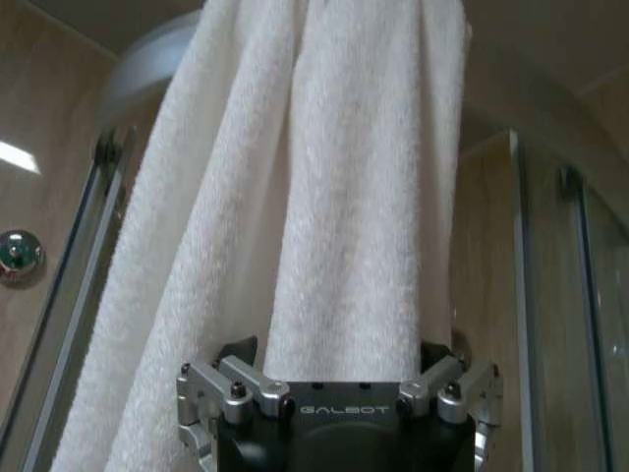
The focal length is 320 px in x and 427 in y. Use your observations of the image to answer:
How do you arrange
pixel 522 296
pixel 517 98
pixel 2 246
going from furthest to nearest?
pixel 2 246
pixel 522 296
pixel 517 98

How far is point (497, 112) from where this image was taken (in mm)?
293

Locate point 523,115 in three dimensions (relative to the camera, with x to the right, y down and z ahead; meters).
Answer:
(0.193, -0.088, 0.302)

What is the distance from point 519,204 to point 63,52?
1.054 metres

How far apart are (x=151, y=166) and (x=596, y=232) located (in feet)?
1.356

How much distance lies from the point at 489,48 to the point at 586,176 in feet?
0.505

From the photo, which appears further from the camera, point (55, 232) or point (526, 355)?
point (55, 232)

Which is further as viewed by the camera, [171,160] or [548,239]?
[548,239]

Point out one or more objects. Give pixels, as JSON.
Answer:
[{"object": "white towel", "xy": [324, 215]}]

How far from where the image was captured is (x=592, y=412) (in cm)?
29.8

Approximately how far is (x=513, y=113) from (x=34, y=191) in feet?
3.116

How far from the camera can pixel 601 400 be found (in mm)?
297

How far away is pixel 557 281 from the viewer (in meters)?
0.335

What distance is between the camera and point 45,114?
77.5cm

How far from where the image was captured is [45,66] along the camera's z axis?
796 mm

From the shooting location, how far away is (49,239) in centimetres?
73.6

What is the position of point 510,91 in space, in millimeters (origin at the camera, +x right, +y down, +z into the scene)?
(176, -102, 294)

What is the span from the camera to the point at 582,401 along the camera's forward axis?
0.303 meters
